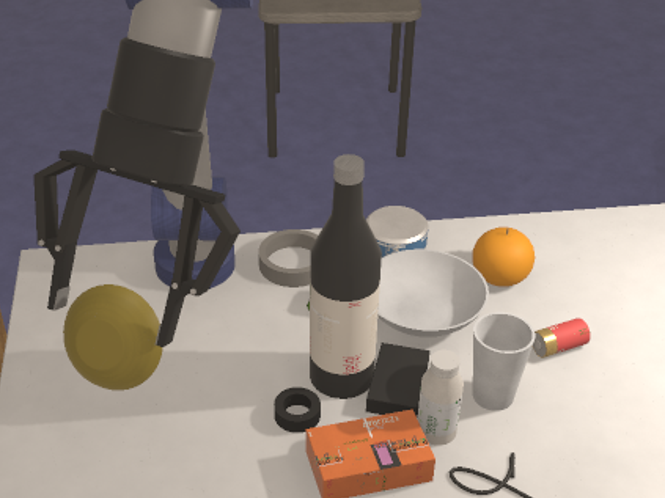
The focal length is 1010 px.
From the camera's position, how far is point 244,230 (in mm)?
2726

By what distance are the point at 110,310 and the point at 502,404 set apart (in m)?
0.54

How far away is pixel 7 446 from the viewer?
109.7cm

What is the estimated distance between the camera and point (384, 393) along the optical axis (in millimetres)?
1145

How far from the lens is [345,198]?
3.349 feet

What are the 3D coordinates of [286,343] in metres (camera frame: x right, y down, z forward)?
(-0.056, 0.116, 1.239)

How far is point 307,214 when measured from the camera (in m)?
2.79

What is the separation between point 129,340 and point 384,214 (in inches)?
26.39

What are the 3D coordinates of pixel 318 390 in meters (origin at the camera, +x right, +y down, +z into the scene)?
(-0.016, 0.165, 1.177)

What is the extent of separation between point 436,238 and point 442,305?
145 millimetres

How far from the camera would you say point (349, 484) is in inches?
41.07

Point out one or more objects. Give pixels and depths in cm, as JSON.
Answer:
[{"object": "bottle", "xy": [345, 289], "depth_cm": 106.5}, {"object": "can", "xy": [398, 228], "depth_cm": 136.7}, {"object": "box", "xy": [396, 379], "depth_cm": 116.3}]

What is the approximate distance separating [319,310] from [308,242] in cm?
29.0

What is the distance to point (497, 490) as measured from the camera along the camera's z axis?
1068 millimetres

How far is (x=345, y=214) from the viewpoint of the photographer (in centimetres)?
103.2
